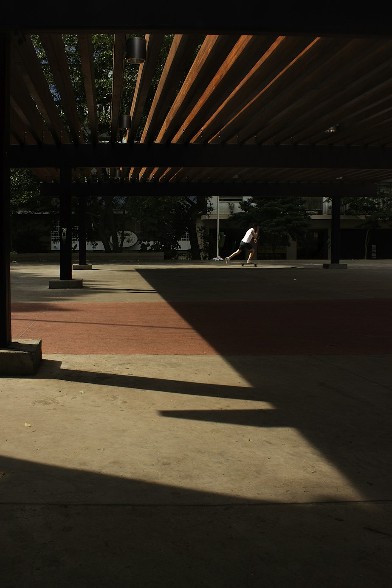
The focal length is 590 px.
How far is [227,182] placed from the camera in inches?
910

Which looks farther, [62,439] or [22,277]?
[22,277]

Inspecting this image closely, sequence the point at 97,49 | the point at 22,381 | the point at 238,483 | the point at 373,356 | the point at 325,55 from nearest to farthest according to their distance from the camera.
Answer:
the point at 238,483
the point at 22,381
the point at 373,356
the point at 325,55
the point at 97,49

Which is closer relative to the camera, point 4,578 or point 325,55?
point 4,578

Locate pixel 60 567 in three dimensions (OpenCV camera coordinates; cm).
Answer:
(-52, 104, 225)

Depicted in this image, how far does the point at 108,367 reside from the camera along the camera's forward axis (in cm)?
583

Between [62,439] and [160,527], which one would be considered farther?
[62,439]

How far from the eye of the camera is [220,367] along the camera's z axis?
5829mm

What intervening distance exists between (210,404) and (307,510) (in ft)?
5.90

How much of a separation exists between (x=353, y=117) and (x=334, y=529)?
10546 mm

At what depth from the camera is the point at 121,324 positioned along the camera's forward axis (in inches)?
347

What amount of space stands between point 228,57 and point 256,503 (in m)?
6.76

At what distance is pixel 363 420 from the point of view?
4.14m

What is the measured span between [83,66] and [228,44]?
2064mm

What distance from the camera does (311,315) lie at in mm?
10095

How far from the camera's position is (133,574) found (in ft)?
7.25

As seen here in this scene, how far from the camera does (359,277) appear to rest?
19.8 metres

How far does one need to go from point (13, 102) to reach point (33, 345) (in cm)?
591

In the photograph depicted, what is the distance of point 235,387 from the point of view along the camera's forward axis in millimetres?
5045

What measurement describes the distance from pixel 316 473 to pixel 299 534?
693mm

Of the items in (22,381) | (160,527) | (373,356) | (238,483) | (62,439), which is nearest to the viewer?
(160,527)

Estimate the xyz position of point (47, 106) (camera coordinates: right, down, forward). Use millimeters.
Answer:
(-2630, -3319, 10414)

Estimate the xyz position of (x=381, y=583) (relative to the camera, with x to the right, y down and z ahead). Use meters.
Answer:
(0.68, 1.07, 2.18)
